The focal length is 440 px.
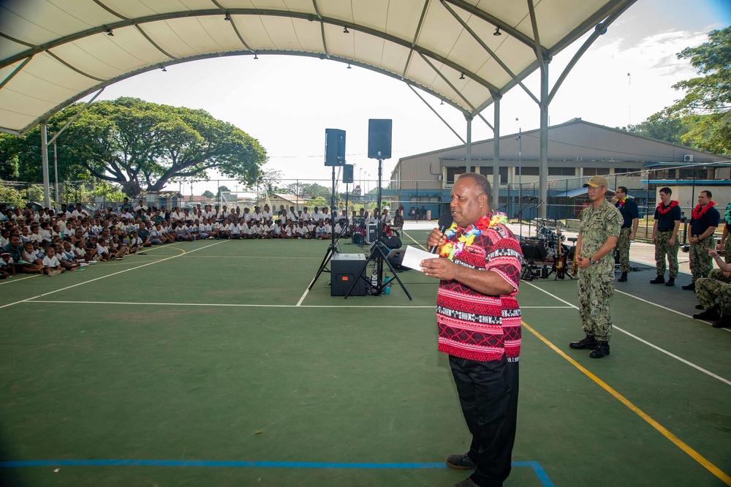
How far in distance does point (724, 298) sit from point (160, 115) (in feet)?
134

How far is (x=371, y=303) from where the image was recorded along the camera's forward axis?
769cm

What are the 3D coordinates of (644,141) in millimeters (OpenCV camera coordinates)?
(25304, -9253, 40219)

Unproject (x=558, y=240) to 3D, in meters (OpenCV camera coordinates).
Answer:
(4.50, -0.08, 10.31)

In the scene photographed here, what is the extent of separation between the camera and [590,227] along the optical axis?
493 cm

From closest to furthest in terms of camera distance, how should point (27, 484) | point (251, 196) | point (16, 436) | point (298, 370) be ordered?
1. point (27, 484)
2. point (16, 436)
3. point (298, 370)
4. point (251, 196)

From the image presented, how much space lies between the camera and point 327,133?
9367 mm

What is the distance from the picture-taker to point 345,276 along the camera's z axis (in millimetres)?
8008

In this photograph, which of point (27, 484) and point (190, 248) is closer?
point (27, 484)

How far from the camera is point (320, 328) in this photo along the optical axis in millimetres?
6062

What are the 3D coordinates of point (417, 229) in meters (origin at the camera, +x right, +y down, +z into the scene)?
(2.81, -0.74, 24.16)

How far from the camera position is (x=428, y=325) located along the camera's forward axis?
6.24 m

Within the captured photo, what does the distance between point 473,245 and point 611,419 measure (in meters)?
2.34

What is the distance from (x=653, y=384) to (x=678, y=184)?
817 inches

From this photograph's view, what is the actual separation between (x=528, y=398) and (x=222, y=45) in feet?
58.5

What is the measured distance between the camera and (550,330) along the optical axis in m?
6.01

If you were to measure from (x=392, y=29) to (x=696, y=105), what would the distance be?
18901mm

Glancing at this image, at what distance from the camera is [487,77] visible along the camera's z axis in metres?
14.7

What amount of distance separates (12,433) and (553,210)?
33.0 meters

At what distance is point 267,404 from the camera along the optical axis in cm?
378

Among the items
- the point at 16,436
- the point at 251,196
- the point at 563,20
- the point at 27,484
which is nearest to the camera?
the point at 27,484

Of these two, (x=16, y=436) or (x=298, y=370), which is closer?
(x=16, y=436)

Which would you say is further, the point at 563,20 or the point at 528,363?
the point at 563,20
